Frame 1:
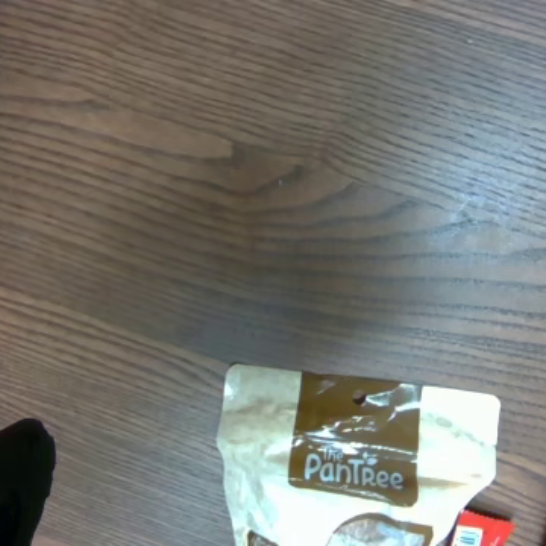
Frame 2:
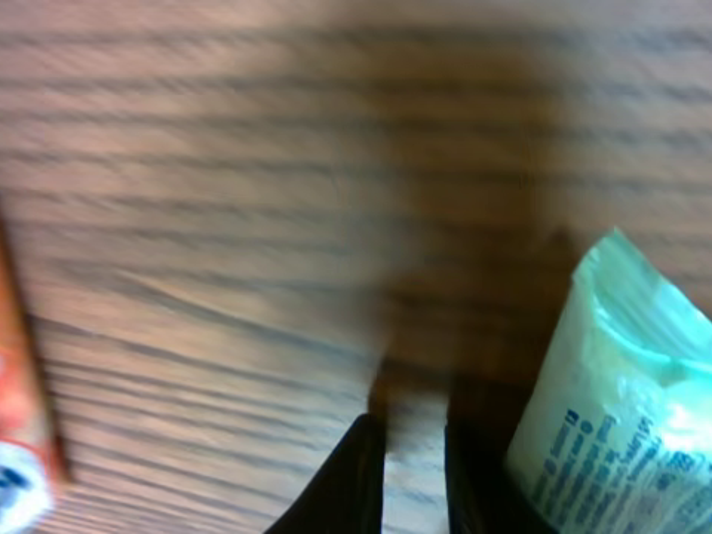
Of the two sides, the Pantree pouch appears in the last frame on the left.
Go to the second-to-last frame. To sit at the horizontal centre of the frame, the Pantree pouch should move left.
